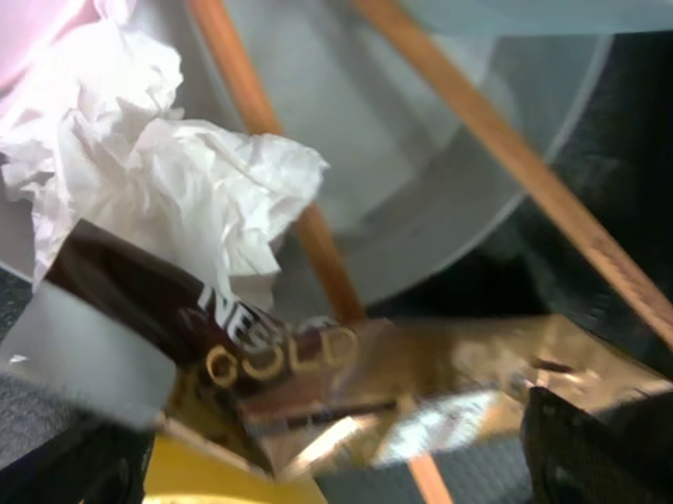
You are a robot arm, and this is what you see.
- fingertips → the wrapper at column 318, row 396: 1.1 centimetres
